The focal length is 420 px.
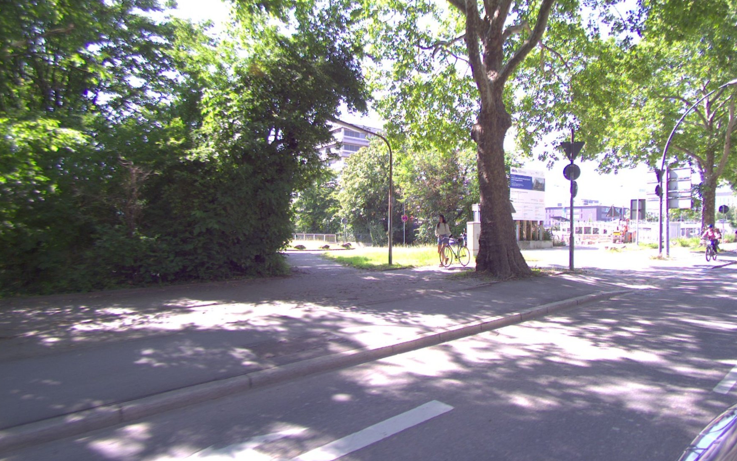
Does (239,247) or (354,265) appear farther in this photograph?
(354,265)

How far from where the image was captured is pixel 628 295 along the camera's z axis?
32.0 ft

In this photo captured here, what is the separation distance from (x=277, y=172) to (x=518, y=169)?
28108 mm

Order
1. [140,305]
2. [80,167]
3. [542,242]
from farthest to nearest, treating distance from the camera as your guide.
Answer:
[542,242] > [80,167] > [140,305]

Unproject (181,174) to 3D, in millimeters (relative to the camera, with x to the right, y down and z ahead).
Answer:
(-4316, -1241, 9692)

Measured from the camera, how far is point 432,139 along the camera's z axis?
17928mm

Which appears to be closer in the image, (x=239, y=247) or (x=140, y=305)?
(x=140, y=305)

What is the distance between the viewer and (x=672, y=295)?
31.6ft

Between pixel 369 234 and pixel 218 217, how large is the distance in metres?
36.7

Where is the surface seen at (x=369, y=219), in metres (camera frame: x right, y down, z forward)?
(0.16, -1.20, 45.65)

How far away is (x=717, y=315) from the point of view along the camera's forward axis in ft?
23.9

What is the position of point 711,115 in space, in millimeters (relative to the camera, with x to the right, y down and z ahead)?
(23904, -7669, 28547)

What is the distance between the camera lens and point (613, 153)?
96.9 ft

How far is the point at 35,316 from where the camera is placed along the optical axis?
642 cm

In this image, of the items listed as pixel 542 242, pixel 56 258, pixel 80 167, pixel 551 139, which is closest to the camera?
pixel 56 258

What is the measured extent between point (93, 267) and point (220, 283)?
2741 mm

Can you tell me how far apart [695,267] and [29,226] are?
68.5ft

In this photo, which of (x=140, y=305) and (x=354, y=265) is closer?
(x=140, y=305)

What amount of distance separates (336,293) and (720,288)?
976 cm

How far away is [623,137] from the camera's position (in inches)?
992

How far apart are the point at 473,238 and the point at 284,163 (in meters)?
9.23

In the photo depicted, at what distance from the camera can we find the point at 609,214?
26512mm

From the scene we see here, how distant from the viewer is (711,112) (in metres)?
28.5
